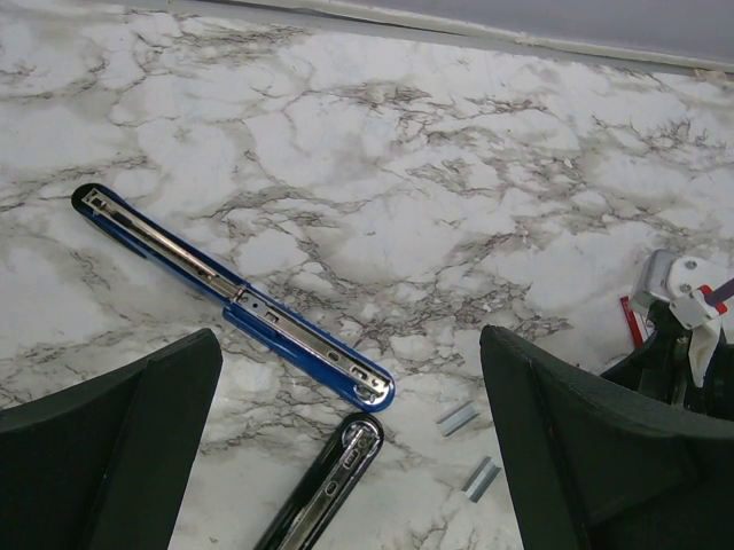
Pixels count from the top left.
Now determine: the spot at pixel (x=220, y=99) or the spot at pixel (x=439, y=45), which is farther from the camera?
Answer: spot at pixel (x=439, y=45)
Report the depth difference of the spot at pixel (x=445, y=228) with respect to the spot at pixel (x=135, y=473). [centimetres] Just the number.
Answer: 33.7
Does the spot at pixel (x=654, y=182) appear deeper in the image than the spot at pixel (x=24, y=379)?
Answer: yes
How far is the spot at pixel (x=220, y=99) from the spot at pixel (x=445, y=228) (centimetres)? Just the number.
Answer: 24.2
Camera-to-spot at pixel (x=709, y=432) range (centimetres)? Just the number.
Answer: 5.9
